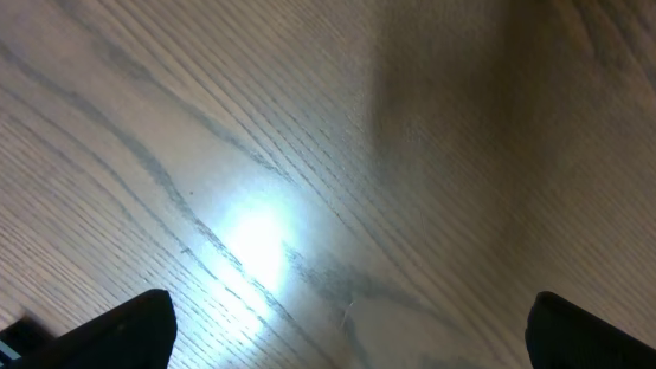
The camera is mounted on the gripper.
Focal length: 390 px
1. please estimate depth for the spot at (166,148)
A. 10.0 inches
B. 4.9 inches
A.
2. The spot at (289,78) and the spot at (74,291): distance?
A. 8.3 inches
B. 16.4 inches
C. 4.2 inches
A.
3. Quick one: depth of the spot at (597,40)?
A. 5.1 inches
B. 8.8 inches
B.
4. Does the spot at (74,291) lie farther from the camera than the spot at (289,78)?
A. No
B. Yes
B.
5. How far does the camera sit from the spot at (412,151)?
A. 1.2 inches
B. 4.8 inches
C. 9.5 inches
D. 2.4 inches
C.
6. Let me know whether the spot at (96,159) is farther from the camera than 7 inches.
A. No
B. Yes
B.
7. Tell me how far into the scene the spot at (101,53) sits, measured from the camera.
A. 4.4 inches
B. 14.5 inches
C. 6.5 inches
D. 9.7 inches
D.
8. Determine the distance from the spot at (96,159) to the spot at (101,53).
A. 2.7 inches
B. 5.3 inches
A.
